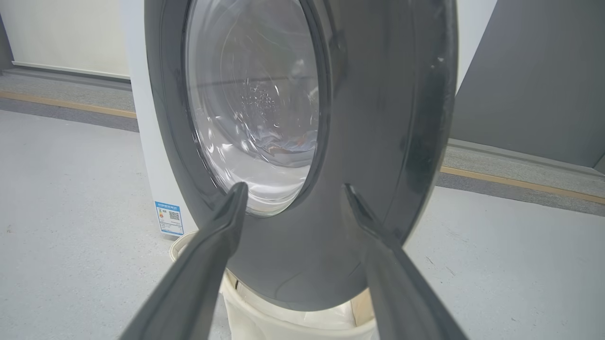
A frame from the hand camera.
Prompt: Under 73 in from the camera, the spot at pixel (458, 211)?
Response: yes

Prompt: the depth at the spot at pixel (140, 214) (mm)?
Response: about 822 mm

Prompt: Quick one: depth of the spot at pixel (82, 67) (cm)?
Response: about 141.2 cm

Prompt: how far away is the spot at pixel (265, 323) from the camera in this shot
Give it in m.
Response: about 0.375 m

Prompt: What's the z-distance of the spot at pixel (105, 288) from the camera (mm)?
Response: about 584 mm

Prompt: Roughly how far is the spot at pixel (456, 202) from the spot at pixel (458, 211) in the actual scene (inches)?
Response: about 3.4 in

